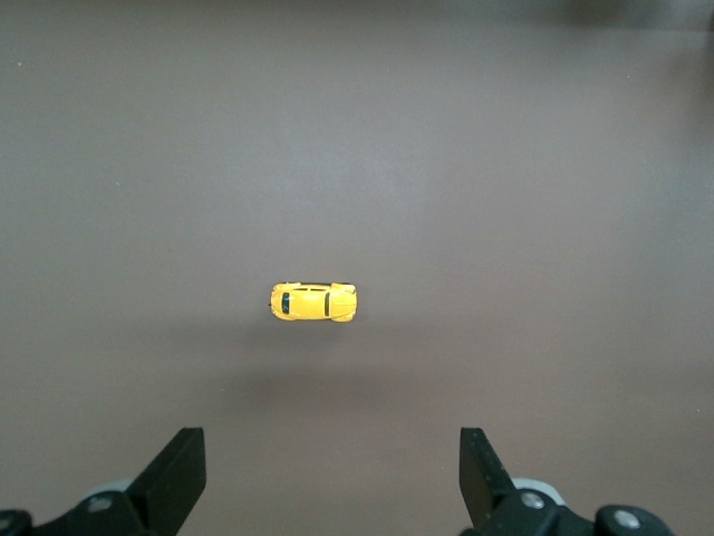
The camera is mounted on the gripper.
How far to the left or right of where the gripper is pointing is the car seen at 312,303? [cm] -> Left 4.8 cm.
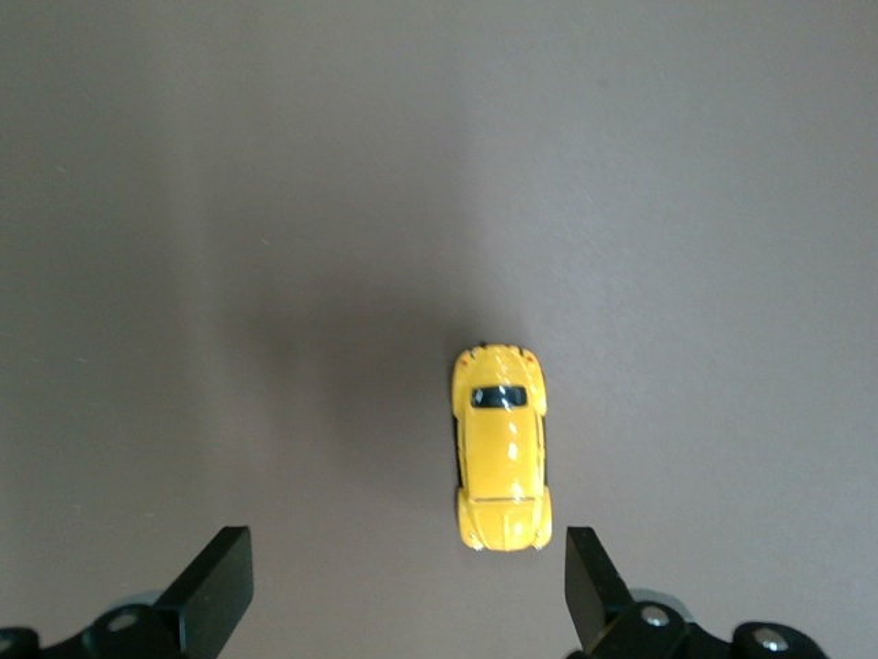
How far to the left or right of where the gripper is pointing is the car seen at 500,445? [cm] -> Right 3.7 cm.
